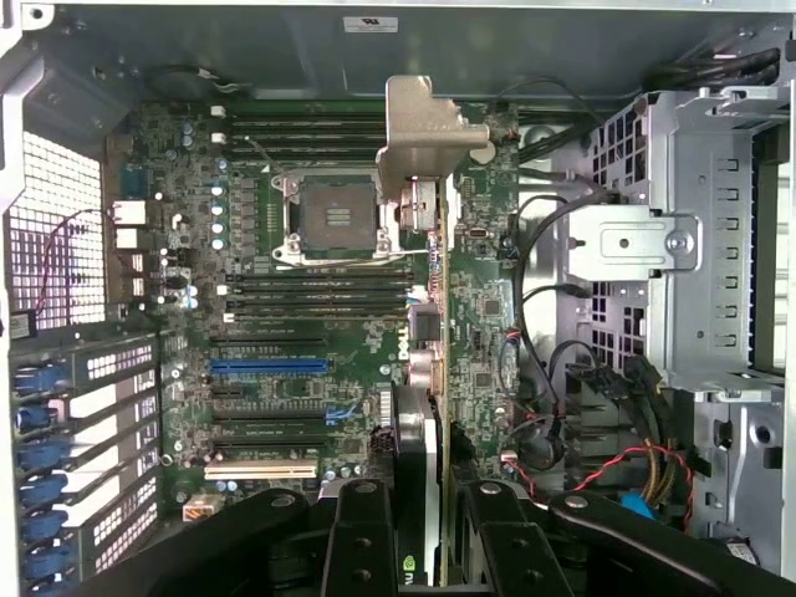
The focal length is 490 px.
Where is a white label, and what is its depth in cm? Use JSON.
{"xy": [355, 24], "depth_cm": 27.1}
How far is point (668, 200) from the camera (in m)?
0.314
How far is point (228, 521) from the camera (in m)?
0.091
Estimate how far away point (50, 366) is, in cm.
27.0
